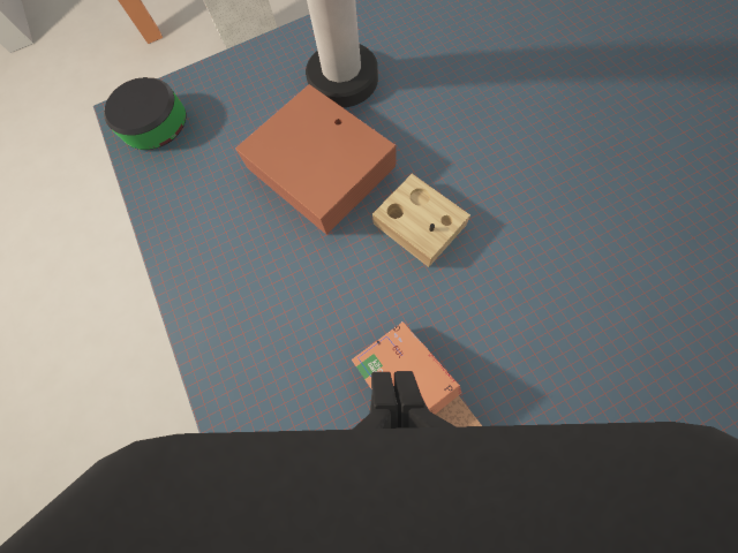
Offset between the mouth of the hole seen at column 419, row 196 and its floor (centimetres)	0.5
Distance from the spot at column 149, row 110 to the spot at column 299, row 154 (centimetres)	19.6
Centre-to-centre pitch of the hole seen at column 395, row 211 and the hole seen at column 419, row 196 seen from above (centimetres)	3.0
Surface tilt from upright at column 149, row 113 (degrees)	90
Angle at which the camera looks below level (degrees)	71
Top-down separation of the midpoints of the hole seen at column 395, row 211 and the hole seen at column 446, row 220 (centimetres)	5.3
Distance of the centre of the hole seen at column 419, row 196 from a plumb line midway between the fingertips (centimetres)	20.1
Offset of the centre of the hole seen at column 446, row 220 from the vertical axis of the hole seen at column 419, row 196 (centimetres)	3.8
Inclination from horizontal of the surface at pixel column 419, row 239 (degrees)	1
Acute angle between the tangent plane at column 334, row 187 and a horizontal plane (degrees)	0
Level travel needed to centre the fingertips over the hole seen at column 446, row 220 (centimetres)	18.0
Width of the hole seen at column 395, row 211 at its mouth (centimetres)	1.8
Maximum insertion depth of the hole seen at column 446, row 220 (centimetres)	0.9
